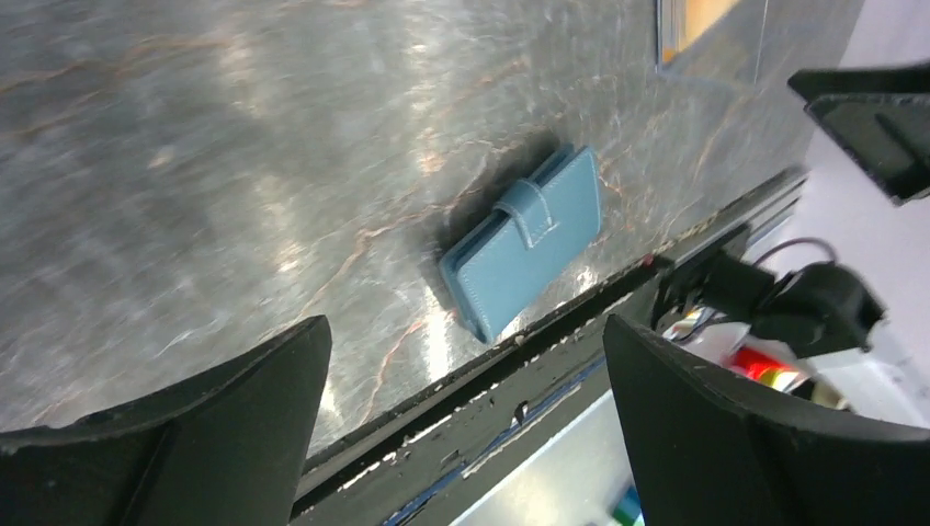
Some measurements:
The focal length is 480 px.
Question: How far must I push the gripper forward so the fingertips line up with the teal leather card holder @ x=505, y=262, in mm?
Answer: Close to 74 mm.

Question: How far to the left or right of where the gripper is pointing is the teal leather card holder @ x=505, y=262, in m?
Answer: About 0.019 m right.

